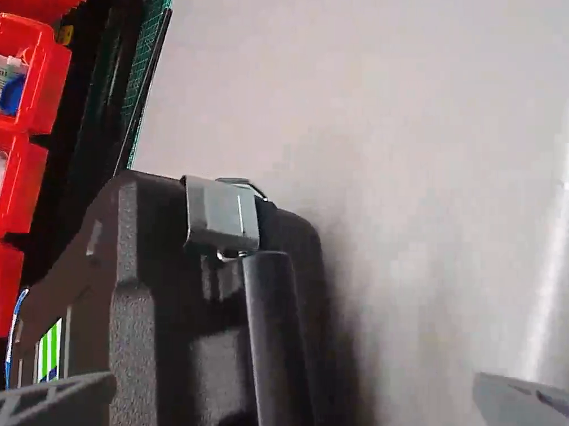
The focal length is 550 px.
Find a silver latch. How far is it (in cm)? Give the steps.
Location: (218, 207)
Edges: (187, 214), (257, 220)
Size in the image = sqrt((257 - 187)^2 + (220 - 214)^2) = 70 px
Real size: about 3.1 cm
Depth = focal length * real size / size in the image = 550 * 3.1 / 70 = 24.4 cm
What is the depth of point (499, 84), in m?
0.223
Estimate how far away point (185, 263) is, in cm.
22.5
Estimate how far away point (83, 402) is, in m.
0.100
